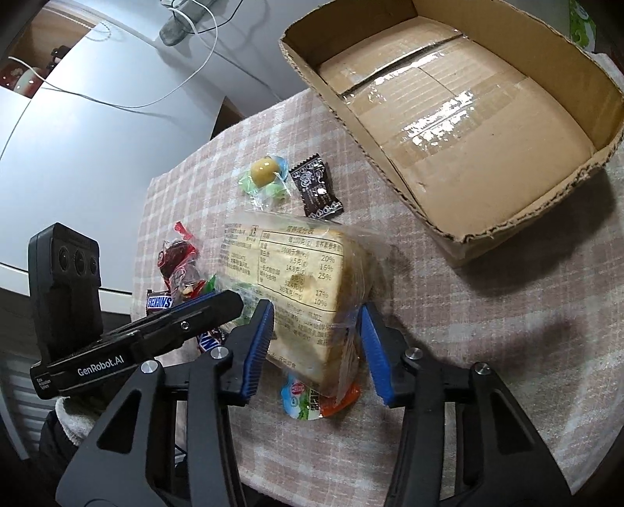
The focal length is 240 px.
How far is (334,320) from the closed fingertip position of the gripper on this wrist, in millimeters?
23

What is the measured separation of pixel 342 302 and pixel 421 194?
79 mm

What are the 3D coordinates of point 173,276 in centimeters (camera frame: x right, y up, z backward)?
(-14.3, -3.0, -21.4)

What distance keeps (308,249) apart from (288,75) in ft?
2.149

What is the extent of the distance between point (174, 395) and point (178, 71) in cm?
74.6

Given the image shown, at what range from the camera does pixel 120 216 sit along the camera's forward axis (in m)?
0.362

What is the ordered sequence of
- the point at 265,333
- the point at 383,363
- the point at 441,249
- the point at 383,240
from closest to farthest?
1. the point at 383,363
2. the point at 265,333
3. the point at 441,249
4. the point at 383,240

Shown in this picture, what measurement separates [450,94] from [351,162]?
0.317 feet

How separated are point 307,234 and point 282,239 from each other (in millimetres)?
17

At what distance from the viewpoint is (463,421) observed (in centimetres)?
5.3

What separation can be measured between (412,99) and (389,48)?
0.085m

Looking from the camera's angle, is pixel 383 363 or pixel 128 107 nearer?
pixel 383 363

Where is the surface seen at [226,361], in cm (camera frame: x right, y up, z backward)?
(-3.0, -4.0, -7.3)

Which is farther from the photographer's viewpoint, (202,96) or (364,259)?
(202,96)

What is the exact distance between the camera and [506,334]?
9.2cm

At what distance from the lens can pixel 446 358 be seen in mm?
107

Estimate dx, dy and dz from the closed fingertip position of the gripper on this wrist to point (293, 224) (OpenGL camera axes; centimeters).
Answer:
(-1.3, 4.9, -0.7)

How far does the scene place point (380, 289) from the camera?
13.9 centimetres

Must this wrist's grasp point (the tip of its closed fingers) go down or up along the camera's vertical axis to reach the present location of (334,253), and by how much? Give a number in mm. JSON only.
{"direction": "up", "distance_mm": 33}

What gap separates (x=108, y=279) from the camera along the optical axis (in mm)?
331

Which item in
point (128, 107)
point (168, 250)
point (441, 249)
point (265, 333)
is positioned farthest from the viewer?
point (128, 107)

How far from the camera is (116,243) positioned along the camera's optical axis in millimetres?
351

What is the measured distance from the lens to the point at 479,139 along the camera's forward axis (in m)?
0.115

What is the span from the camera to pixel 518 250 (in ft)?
0.322

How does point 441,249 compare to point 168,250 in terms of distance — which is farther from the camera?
point 168,250

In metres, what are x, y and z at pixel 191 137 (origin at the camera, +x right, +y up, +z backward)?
(-0.317, 0.283, -0.522)

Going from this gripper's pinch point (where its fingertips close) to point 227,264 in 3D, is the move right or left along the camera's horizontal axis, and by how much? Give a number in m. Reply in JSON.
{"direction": "left", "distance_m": 0.062}
